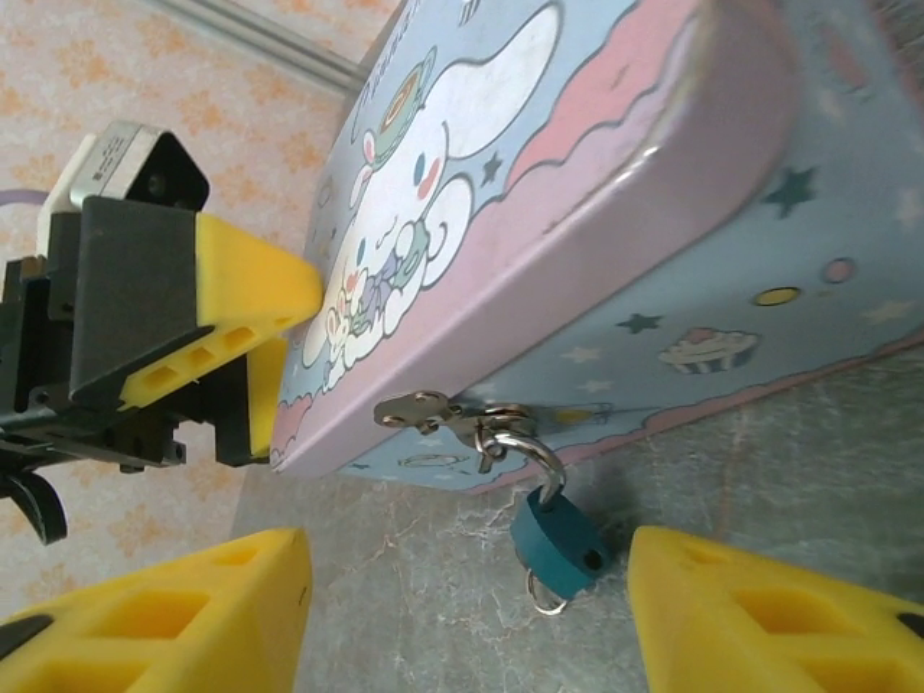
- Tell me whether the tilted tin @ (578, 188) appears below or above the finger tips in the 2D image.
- Above.
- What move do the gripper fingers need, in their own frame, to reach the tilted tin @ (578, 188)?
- 0.5in right, 2.3in up, 0.0in forward.
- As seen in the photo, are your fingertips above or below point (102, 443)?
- Below.
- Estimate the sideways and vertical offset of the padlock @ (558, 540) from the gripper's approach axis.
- 0.8in right, 1.1in down.
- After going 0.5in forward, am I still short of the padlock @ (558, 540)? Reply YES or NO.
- YES.
